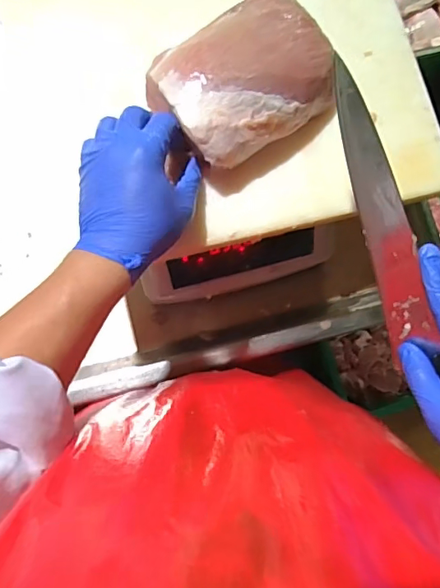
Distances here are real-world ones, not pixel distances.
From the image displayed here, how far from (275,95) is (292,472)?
0.29 metres

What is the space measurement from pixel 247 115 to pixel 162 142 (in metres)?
0.08

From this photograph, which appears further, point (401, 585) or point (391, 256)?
point (391, 256)

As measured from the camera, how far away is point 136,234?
37.7cm

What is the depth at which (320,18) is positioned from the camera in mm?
467

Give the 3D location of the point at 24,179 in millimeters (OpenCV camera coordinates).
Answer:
(-245, -143, 631)

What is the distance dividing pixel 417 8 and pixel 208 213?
3.798ft

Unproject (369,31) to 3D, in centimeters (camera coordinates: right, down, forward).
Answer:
(14.0, -24.5, 47.1)

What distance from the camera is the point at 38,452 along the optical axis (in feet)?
1.08

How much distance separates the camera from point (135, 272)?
0.38 metres

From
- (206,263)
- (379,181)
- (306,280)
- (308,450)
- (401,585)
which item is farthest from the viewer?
(306,280)

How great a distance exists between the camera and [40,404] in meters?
0.32

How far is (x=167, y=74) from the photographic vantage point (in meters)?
0.41

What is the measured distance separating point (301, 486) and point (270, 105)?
0.29 m

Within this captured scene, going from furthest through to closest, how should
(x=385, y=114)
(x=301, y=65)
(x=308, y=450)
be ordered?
(x=385, y=114) → (x=301, y=65) → (x=308, y=450)

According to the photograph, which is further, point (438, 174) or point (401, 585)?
point (438, 174)

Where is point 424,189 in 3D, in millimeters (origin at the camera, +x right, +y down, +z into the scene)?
(185, -95, 457)

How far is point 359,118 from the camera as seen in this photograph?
35.0cm

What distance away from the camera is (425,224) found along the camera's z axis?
0.61 metres

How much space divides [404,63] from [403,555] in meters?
0.42

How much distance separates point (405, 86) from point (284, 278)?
0.798 ft

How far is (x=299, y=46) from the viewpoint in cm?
41.6
